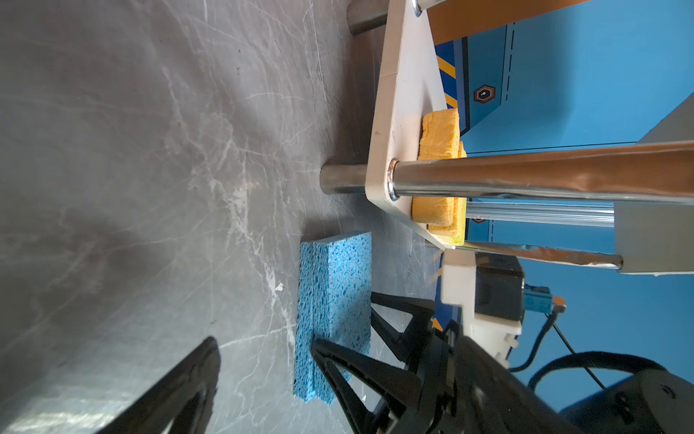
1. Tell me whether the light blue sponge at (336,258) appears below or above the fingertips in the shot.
above
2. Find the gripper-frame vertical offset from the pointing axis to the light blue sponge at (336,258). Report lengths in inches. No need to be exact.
1 down
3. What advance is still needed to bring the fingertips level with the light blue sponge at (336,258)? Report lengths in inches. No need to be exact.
4
